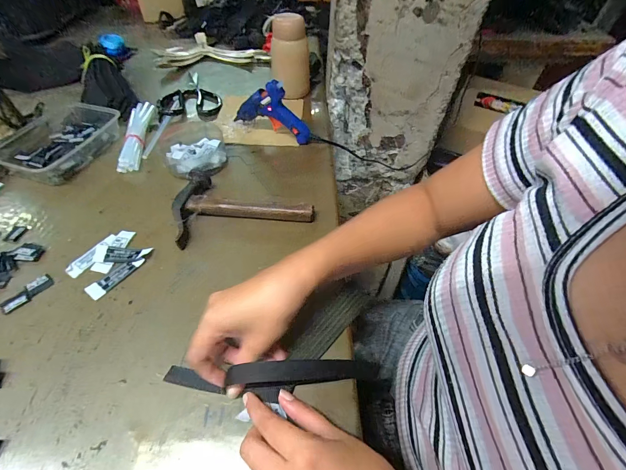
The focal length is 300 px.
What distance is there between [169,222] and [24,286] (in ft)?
0.548

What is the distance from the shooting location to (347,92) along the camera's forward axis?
556mm

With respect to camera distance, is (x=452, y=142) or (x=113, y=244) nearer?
(x=113, y=244)

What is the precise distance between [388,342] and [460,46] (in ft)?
1.515

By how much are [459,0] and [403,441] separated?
1.807 feet

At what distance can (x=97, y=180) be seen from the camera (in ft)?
1.530

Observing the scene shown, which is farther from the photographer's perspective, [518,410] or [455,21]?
[455,21]

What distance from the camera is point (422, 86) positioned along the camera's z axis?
50.8 centimetres

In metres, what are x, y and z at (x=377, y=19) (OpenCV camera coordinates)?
(0.093, -0.309, 0.435)

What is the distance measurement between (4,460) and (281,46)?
64.7cm

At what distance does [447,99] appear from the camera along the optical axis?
528 mm

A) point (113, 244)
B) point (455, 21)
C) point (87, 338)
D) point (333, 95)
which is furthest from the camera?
point (333, 95)

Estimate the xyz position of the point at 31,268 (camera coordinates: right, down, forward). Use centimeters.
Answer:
(-33.3, 4.0, 35.4)

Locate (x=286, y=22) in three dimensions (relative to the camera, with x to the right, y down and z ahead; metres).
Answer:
(-0.049, -0.388, 0.552)

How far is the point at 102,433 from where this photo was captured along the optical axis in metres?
0.256

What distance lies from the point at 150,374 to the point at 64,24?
42.34 inches

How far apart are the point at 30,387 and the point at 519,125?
489 millimetres

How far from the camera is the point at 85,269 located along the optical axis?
356 millimetres

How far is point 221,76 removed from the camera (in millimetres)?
724

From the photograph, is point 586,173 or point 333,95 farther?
point 333,95

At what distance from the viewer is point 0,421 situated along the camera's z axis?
25.8 centimetres

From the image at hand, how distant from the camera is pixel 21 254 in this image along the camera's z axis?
36.1cm

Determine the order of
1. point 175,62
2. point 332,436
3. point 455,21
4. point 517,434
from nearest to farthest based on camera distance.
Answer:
point 517,434 < point 332,436 < point 455,21 < point 175,62
